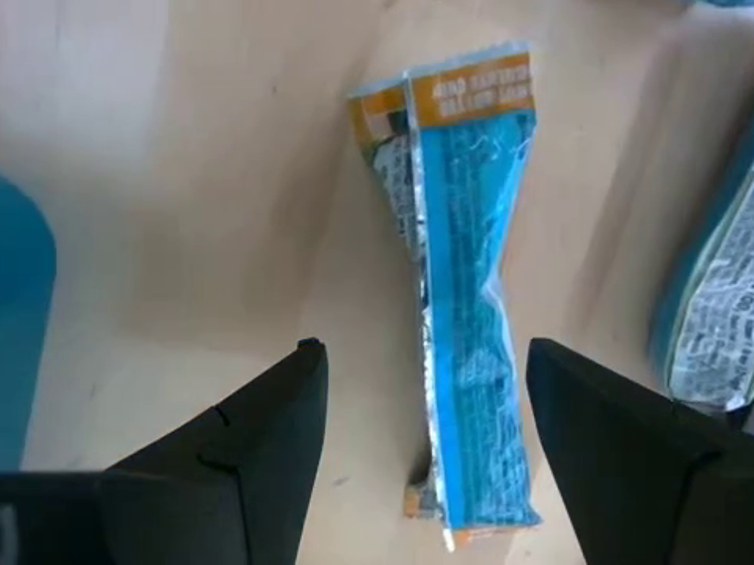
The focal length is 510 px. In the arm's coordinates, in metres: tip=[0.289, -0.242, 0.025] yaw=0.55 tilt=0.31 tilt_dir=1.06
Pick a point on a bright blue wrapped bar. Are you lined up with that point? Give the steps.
Bright blue wrapped bar: at (464, 298)
Spot straight below the gripper: (424, 353)
Offset right in the image ≈ 0.009 m
Offset up in the image ≈ 0.013 m
Image right, in the arm's axes = (cos(yaw), sin(yaw)) = (cos(0.55), sin(0.55)) = (0.853, 0.523)
Image up, in the arm's axes = (-sin(yaw), cos(yaw)) = (-0.523, 0.853)
Move = offset right × image right + offset up × image up = 0.009 × (0.853, 0.523) + 0.013 × (-0.523, 0.853) = (0.001, 0.016) m
Target = tip + move = (0.289, -0.242) + (0.001, 0.016) = (0.290, -0.226) m
Distance to move = √(0.001² + 0.016²) = 0.016 m
Lined up (within 0.02 m)? 0.016 < 0.02, so yes
